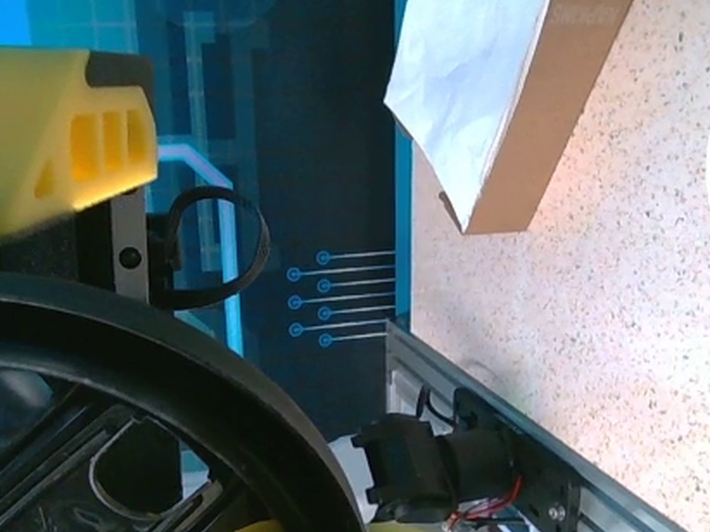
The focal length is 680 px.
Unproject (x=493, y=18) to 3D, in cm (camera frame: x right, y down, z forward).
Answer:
(9.6, -17.3, 48.5)

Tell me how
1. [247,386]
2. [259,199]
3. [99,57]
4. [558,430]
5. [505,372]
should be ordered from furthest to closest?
[259,199], [505,372], [558,430], [99,57], [247,386]

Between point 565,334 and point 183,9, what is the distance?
53.8cm

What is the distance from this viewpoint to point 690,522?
1.376 ft

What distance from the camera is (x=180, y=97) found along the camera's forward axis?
2.531ft

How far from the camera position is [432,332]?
0.771 metres

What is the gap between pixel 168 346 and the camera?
0.070 metres

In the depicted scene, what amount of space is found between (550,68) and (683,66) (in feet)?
0.268

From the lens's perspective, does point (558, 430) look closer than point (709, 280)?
No

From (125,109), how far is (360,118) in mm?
733

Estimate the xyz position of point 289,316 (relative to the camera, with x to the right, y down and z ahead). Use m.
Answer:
(-0.085, 0.066, 0.864)

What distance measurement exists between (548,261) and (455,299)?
0.576 ft

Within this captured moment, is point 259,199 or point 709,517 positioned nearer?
point 709,517

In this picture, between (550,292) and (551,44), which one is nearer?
(551,44)

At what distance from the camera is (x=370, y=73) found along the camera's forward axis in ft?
2.749

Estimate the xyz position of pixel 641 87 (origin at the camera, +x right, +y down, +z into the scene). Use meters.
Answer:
(0.180, -0.112, 0.440)

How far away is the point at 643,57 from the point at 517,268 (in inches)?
8.21

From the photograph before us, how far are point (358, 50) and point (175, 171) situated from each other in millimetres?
263

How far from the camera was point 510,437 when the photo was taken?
0.600m

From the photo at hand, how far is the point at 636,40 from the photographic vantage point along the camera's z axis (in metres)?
0.441

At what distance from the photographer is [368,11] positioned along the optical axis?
82.3 centimetres

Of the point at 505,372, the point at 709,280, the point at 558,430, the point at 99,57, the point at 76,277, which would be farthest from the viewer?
the point at 505,372

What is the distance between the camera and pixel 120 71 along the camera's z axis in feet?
0.406
